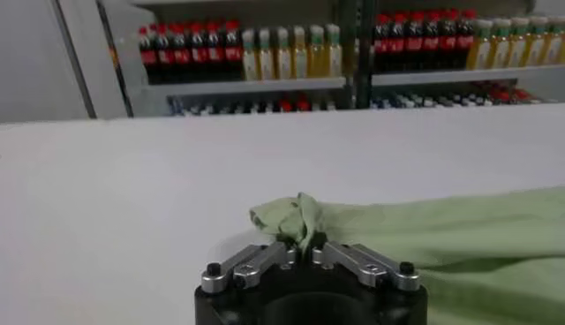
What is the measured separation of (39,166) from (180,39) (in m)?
0.933

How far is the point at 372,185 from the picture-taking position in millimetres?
343

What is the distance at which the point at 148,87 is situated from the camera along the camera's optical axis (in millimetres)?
1257

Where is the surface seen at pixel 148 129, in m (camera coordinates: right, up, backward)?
(-0.250, 0.071, -0.542)

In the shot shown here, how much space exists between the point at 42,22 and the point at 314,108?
1.676 metres

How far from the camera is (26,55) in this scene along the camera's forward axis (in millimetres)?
1765

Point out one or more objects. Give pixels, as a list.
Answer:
- green cloth [301, 231]

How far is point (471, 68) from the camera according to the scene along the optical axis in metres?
1.246

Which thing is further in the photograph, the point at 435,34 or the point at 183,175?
the point at 435,34

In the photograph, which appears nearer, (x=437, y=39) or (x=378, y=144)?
(x=378, y=144)

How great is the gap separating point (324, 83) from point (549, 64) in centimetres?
96.1

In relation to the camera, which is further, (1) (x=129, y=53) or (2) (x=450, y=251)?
(1) (x=129, y=53)

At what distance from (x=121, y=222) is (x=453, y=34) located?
138.6cm

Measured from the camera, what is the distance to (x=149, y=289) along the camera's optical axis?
22.6cm

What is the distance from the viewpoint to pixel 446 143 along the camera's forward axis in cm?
43.5

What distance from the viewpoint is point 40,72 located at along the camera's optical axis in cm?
181.2

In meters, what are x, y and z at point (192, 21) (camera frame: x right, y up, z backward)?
(-0.445, 0.713, -1.419)

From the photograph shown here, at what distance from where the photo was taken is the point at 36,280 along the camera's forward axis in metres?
0.239
